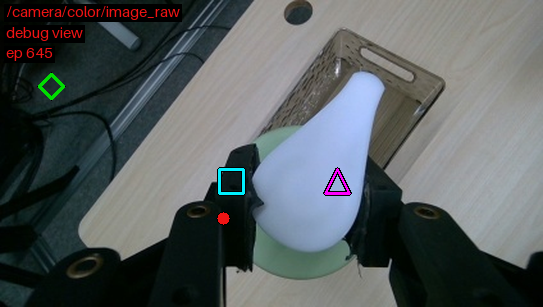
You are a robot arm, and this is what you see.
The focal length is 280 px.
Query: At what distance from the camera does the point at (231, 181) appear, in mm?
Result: 83 mm
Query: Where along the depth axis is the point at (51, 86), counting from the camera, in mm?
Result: 1357 mm
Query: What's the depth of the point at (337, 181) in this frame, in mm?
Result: 84 mm
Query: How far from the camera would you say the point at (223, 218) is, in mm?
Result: 78 mm
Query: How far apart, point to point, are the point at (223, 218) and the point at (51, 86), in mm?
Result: 1703 mm
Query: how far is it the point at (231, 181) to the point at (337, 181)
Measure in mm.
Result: 32 mm
